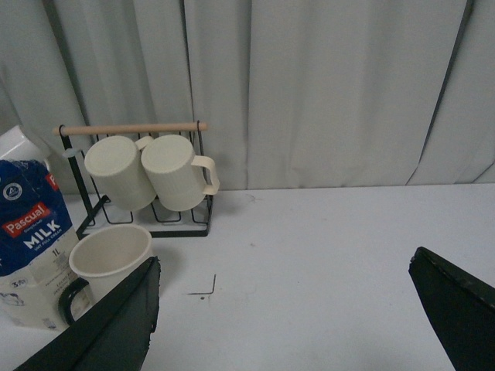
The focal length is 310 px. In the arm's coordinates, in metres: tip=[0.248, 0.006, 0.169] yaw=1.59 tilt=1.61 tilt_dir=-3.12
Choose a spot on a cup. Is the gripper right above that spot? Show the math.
Cup: pixel (109, 259)
Where the gripper would land: below the image
Error right in the image ≈ -0.205 m
Error up in the image ≈ 0.247 m
Image right, in the arm's axes = (cos(yaw), sin(yaw)) = (cos(1.59), sin(1.59)) = (-0.019, 1.000)
Image up, in the arm's axes = (-sin(yaw), cos(yaw)) = (-1.000, -0.019)
Move = error right × image right + error up × image up = -0.205 × (-0.019, 1.000) + 0.247 × (-1.000, -0.019) = (-0.243, -0.210) m
Goal = tip + move = (0.248, 0.006) + (-0.243, -0.210) = (0.005, -0.204) m
Distance to move = √((-0.243)² + (-0.210)²) = 0.321 m
Lined up (within 0.02 m)? 0.321 ≥ 0.02, so no
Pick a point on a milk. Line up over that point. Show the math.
Milk: pixel (31, 248)
Where the gripper would land: below the image
Error right in the image ≈ -0.234 m
Error up in the image ≈ 0.168 m
Image right, in the arm's axes = (cos(yaw), sin(yaw)) = (cos(1.59), sin(1.59)) = (-0.019, 1.000)
Image up, in the arm's axes = (-sin(yaw), cos(yaw)) = (-1.000, -0.019)
Move = error right × image right + error up × image up = -0.234 × (-0.019, 1.000) + 0.168 × (-1.000, -0.019) = (-0.164, -0.237) m
Goal = tip + move = (0.248, 0.006) + (-0.164, -0.237) = (0.084, -0.231) m
Distance to move = √((-0.164)² + (-0.237)²) = 0.288 m
Lined up already (within 0.02 m)? 0.288 ≥ 0.02, so no
